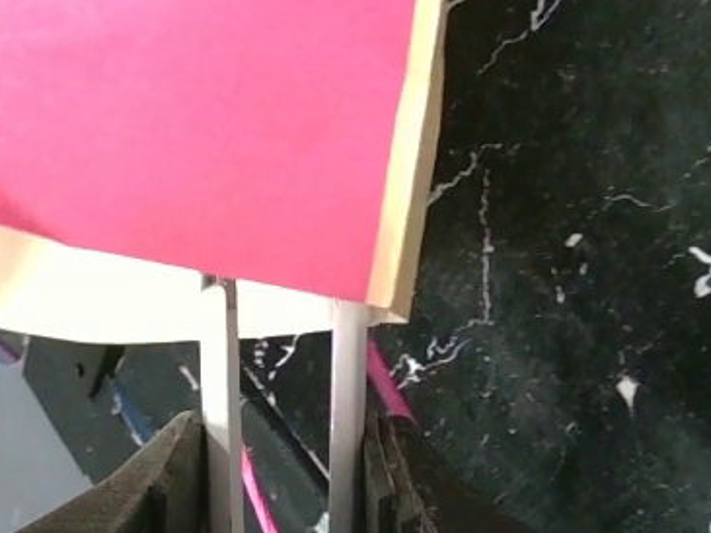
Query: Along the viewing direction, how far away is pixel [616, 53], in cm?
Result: Pixel [616, 53] sits about 17.4cm away.
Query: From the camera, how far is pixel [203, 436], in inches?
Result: I'd estimate 5.2in.
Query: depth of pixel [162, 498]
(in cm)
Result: Around 10.4cm.
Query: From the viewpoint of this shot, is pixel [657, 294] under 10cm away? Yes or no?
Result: no
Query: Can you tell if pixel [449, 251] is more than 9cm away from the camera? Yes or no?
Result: yes
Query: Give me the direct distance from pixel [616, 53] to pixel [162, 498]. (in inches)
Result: Around 5.0in.
